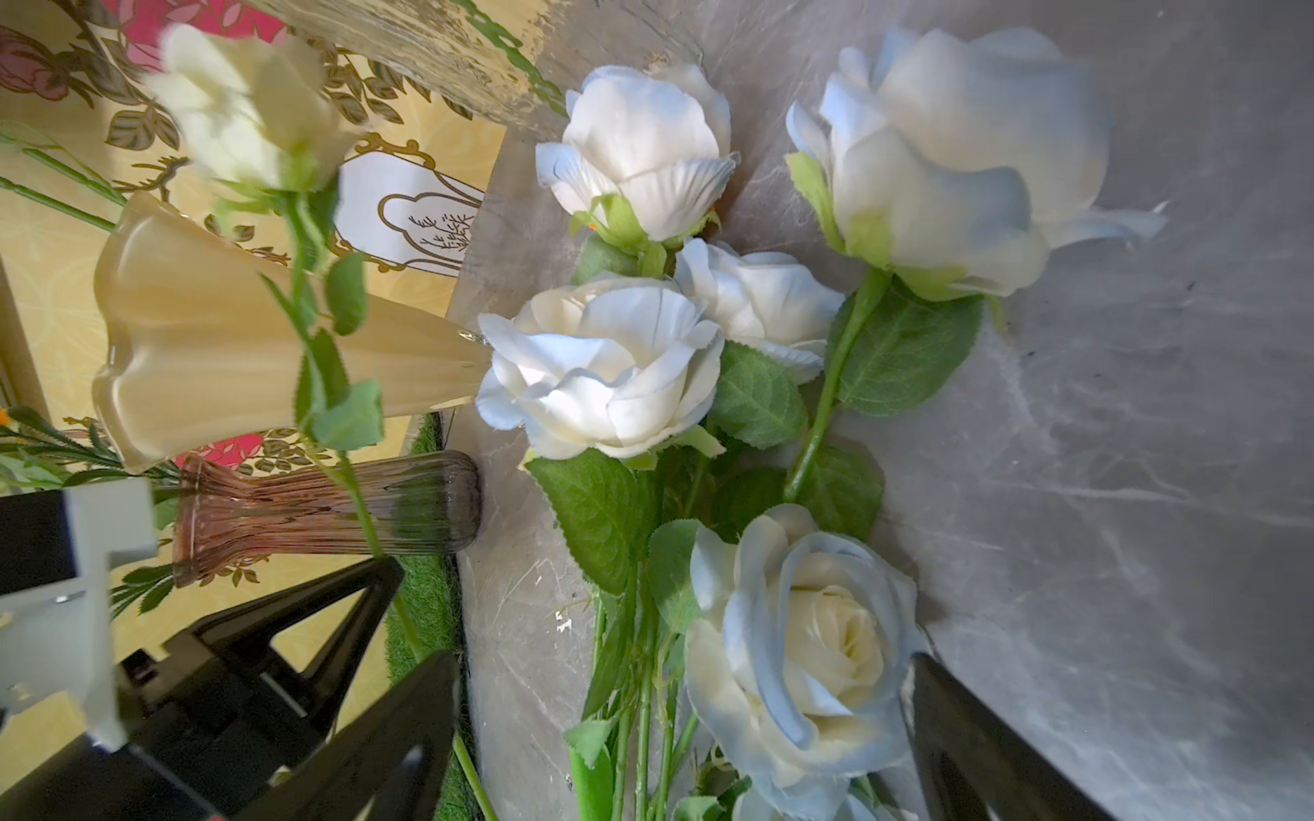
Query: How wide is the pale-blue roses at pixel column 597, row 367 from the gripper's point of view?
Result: about 75 millimetres
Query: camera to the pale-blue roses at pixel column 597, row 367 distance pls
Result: about 144 millimetres
